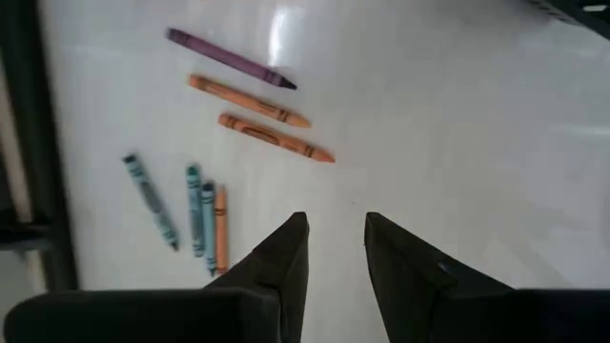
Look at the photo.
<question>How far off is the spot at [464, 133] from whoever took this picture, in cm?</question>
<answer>Roughly 21.7 cm.</answer>
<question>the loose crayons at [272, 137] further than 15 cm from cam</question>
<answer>yep</answer>
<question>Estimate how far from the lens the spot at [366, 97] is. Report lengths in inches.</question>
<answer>I'd estimate 8.4 in.</answer>
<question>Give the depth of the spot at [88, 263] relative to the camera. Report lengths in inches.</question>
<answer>10.9 in.</answer>
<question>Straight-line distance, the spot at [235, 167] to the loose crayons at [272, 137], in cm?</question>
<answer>It's about 3.8 cm.</answer>
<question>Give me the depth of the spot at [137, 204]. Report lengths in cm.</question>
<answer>25.3 cm from the camera.</answer>
